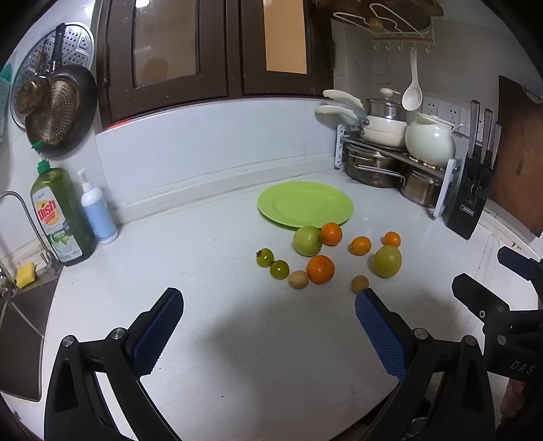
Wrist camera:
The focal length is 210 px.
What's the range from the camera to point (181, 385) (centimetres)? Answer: roughly 17.2 centimeters
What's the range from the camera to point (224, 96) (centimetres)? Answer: roughly 49.7 centimeters
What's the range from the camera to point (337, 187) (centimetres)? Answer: roughly 58.0 centimeters
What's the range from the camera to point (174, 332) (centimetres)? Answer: roughly 23.1 centimeters
